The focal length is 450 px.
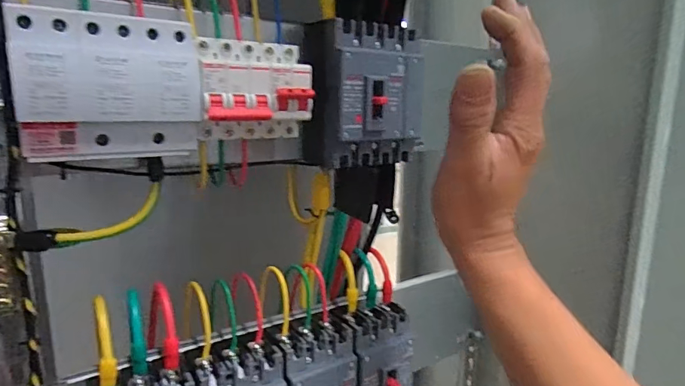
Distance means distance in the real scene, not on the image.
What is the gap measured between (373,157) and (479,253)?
0.17 m

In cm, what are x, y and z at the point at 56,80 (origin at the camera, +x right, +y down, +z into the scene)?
(-17.4, -6.8, 27.2)

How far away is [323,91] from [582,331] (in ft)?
0.93

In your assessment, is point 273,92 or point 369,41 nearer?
point 273,92

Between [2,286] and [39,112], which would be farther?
[2,286]

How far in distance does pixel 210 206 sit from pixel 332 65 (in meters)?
0.37

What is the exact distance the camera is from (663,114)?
442mm

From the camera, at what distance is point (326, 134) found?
1.358ft

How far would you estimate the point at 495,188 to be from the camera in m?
0.28

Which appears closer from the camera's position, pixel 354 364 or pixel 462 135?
pixel 462 135

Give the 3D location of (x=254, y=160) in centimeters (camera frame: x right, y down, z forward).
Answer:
(-8.5, -3.2, 43.2)

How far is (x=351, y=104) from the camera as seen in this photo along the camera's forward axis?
39.8 centimetres

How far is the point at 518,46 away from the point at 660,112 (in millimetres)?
267

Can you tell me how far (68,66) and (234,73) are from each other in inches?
4.14

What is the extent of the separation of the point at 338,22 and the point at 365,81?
0.180 feet

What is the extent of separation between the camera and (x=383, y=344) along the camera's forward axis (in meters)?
0.48

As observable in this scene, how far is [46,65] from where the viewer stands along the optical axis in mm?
269

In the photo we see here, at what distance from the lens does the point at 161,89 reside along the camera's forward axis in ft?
1.02

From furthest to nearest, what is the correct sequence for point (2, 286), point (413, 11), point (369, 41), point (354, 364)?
point (413, 11), point (354, 364), point (369, 41), point (2, 286)

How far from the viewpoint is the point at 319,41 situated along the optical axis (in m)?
0.41

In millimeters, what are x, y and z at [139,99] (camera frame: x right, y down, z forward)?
(-137, -63, 303)

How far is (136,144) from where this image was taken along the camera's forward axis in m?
0.32

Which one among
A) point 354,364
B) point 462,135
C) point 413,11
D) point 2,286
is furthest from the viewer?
point 413,11
